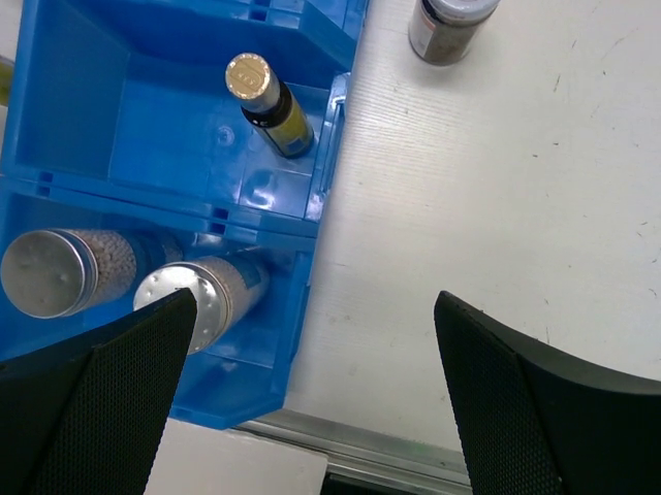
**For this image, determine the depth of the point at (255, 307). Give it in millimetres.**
around 403 mm

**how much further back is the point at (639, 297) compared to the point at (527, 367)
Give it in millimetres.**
around 299 mm

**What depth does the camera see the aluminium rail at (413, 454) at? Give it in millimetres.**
around 406 mm

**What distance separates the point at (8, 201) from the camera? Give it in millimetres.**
around 299 mm

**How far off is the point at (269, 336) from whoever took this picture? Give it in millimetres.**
around 404 mm

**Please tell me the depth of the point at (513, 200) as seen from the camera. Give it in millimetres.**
around 382 mm

